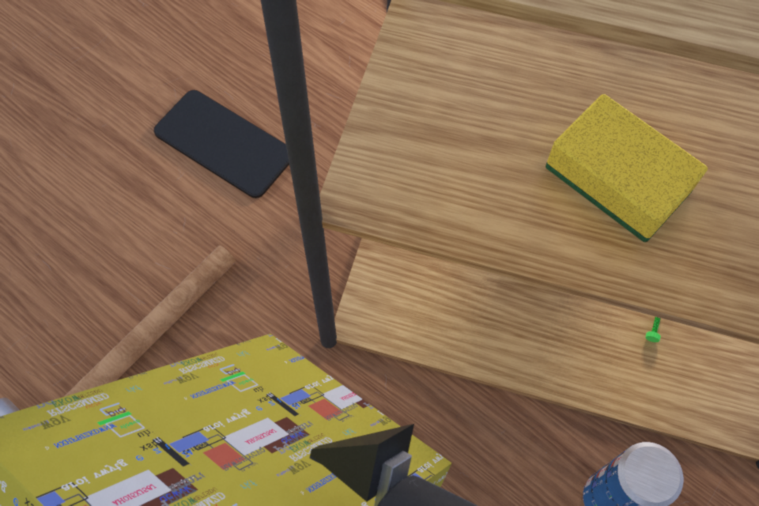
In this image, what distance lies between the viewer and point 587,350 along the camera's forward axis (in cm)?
85.1

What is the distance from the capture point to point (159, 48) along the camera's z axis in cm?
101.9

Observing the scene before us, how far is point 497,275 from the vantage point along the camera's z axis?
885mm

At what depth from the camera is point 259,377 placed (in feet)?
1.710

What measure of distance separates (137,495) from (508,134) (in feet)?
1.279

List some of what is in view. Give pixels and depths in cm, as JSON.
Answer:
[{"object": "can", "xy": [636, 478], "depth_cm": 67.5}, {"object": "sponge", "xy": [624, 167], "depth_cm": 59.2}]

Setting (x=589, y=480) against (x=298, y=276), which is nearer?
(x=589, y=480)

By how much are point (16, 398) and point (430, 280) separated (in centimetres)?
43.6

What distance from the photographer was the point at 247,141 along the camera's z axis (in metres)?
0.955

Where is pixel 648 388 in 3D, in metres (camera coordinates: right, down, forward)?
(0.269, 0.136, 0.834)

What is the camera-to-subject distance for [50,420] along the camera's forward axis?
16.41 inches

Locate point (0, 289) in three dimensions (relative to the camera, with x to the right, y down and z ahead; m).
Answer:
(-0.402, 0.039, 0.884)

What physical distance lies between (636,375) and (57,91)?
0.732 metres

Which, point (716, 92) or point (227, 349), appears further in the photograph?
point (716, 92)

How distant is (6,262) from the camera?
89.8 cm

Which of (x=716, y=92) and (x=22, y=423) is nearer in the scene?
(x=22, y=423)

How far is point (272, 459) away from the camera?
0.451 m

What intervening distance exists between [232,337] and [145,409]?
414 mm
